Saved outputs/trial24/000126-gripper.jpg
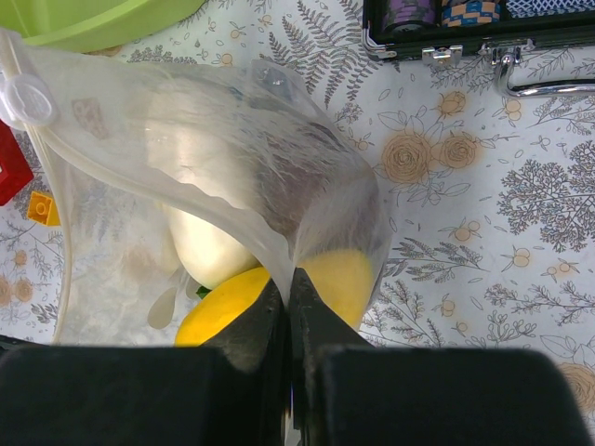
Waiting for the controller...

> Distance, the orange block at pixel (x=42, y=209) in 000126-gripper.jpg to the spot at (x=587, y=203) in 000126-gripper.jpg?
51.7 centimeters.
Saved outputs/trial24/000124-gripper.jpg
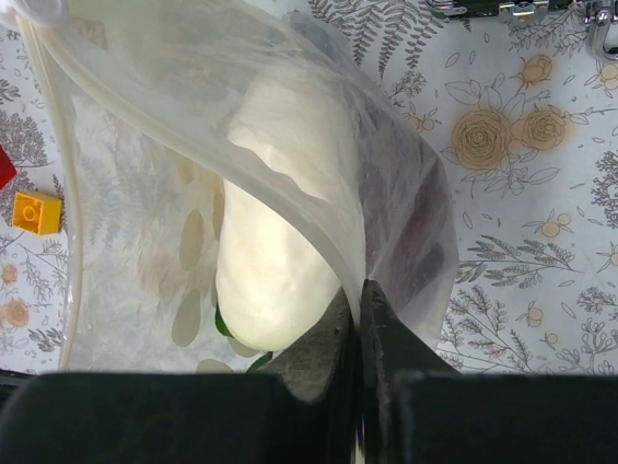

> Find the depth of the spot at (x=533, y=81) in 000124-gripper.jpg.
29.6 centimeters.
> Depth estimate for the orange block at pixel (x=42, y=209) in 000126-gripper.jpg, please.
43.8 centimeters.
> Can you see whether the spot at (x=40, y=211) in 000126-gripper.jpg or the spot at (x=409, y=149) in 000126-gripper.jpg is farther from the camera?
The spot at (x=40, y=211) in 000126-gripper.jpg.
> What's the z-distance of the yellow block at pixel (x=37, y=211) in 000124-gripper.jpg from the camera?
44.2 centimeters.
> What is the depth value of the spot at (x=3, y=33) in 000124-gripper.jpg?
45.8 centimeters.
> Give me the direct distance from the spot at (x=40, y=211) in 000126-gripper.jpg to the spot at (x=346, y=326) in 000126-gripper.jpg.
45.6 centimeters.
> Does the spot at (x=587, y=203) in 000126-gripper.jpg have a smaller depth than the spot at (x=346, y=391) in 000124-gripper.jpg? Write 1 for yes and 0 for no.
0
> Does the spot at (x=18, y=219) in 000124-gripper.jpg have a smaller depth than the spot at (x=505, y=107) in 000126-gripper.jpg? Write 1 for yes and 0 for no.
0
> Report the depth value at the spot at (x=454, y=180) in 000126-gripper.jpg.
32.8 centimeters.
